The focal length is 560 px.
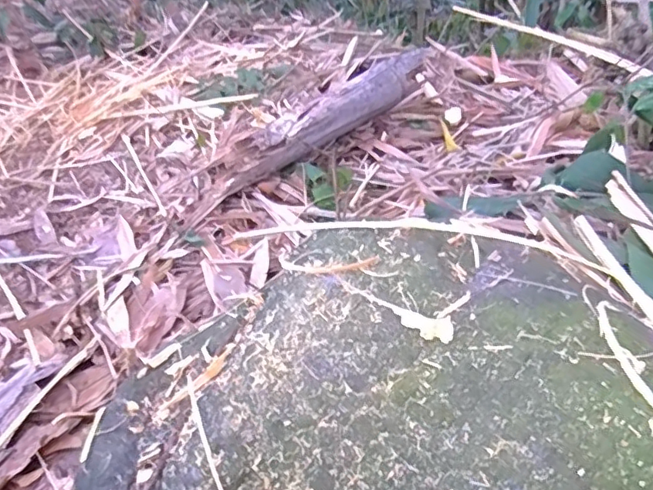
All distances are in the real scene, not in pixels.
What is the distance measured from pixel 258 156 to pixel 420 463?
2.621ft

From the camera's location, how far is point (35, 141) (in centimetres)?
124.7

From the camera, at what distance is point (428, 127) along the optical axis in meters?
1.22

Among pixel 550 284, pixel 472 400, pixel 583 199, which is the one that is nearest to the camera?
pixel 472 400

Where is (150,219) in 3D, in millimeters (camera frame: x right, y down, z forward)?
(-322, -46, 1019)

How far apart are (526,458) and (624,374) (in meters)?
0.10

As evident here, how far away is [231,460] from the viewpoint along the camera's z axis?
40.4cm

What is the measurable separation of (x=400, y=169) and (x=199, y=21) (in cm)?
78.4

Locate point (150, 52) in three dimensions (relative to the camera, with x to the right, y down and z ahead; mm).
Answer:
(-454, -493, 1430)

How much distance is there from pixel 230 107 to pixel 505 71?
87.1 centimetres

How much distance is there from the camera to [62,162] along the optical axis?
1.19 m

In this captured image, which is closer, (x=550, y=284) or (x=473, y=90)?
(x=550, y=284)

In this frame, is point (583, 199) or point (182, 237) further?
point (182, 237)

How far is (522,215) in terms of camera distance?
2.115 feet

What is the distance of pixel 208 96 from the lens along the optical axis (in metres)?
1.29

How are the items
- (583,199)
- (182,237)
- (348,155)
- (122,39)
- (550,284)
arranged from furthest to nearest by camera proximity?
(122,39), (348,155), (182,237), (583,199), (550,284)

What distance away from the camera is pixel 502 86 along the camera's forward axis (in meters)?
1.59

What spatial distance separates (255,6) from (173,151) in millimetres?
812

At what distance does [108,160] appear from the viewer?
121.1 cm

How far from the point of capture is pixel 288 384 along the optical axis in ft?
1.38

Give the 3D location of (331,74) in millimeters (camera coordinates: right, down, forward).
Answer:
(11, -388, 1268)

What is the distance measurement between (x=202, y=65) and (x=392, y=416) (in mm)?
1221

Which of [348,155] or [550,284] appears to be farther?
[348,155]
